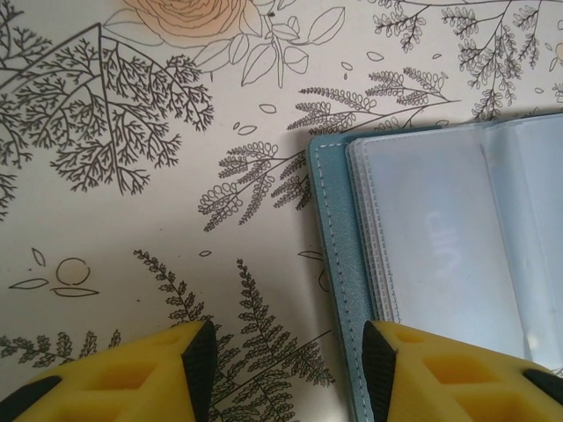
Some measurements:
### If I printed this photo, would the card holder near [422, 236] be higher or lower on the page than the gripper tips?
higher

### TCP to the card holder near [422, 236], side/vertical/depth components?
right 43 millimeters, up 16 millimeters and forward 27 millimeters

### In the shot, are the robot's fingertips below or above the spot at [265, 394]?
above

